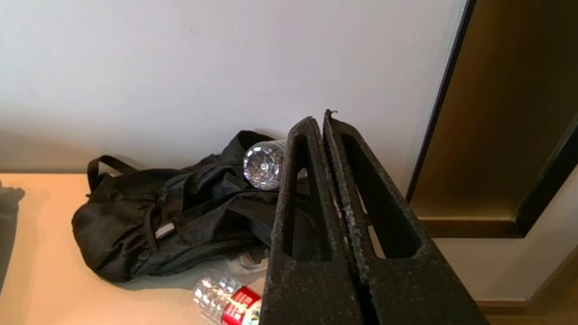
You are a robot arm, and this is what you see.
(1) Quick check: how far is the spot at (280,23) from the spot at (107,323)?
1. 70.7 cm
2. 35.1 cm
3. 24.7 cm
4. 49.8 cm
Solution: 4.
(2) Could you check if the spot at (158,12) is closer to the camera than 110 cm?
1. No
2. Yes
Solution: 2.
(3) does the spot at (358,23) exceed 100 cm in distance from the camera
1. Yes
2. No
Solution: 2.
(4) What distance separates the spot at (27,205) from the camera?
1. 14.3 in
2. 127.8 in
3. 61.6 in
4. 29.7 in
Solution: 4.
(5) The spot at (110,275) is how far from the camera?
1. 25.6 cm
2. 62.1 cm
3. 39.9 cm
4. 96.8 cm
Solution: 2.
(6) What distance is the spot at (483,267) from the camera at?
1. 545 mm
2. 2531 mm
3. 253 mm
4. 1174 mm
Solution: 4.
